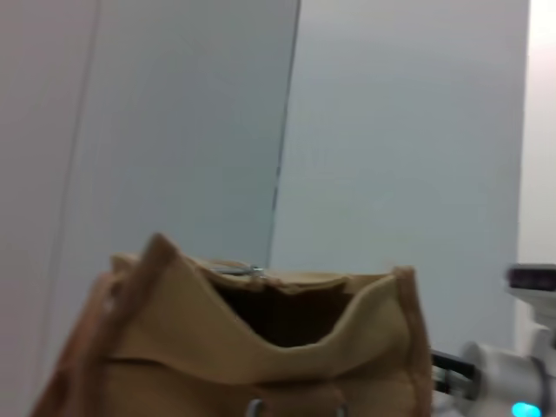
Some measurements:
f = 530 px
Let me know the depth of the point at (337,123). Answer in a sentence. The z-distance from the camera to the point at (337,123) is 99.0 centimetres.
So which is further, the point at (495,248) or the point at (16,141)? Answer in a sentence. Of the point at (495,248) and the point at (16,141), the one farther from the camera is the point at (495,248).
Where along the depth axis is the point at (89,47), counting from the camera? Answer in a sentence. The distance between the lens and the point at (89,47) is 64.3 centimetres.
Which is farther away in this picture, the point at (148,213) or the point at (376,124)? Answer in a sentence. Looking at the point at (148,213) and the point at (376,124), the one further back is the point at (376,124).
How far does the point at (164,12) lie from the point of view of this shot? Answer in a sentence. The camera's distance to the point at (164,12) comes out to 74.9 centimetres.
